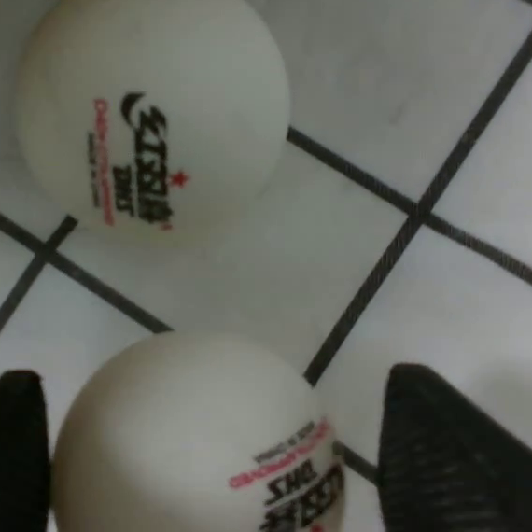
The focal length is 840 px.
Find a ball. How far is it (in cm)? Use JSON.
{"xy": [196, 454], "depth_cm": 9.6}
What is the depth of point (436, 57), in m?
0.135
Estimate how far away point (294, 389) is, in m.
0.106
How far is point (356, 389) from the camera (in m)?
0.131
